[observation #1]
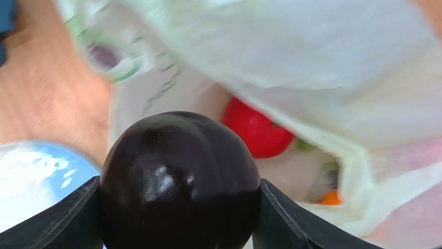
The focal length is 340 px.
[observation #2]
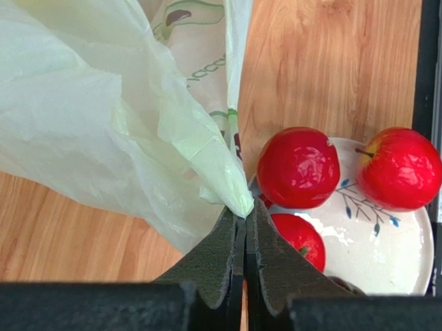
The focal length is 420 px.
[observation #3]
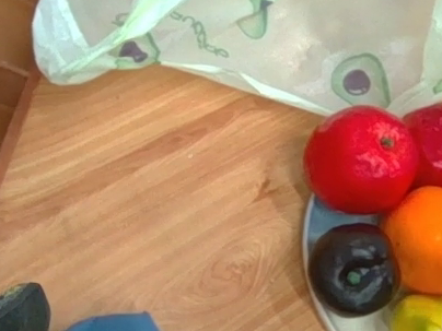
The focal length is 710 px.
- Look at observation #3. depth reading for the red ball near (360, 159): 47.5 cm
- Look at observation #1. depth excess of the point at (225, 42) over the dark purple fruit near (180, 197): 10.0 cm
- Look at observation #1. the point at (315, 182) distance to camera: 40.1 cm
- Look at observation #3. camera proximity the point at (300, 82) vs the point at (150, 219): The point at (150, 219)
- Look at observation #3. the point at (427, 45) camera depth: 53.5 cm
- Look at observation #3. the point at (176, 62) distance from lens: 48.2 cm
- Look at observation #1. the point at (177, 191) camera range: 10.9 cm
